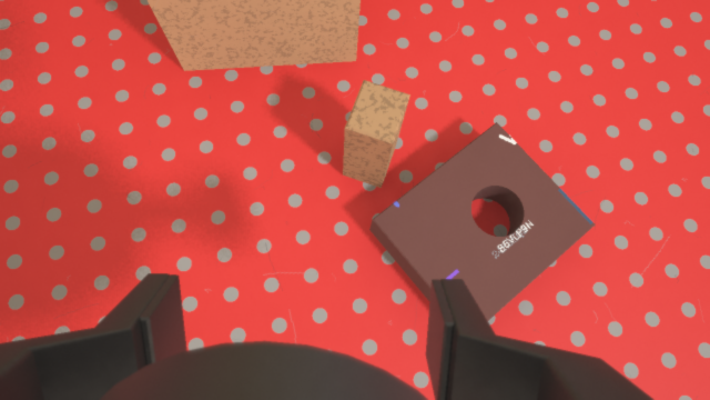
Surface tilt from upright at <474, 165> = 90°
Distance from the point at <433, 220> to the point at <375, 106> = 54 mm
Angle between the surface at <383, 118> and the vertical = 90°
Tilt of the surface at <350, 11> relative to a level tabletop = 90°
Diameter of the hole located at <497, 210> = 22 mm
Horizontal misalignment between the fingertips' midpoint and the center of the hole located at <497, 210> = 88 mm
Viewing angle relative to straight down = 18°
